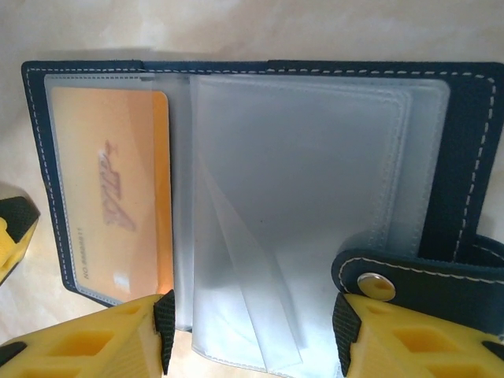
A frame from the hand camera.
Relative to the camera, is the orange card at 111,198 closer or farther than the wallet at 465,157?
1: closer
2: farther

2

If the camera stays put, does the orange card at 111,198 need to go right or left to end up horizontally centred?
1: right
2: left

1

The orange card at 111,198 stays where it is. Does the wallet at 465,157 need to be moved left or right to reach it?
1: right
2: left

2

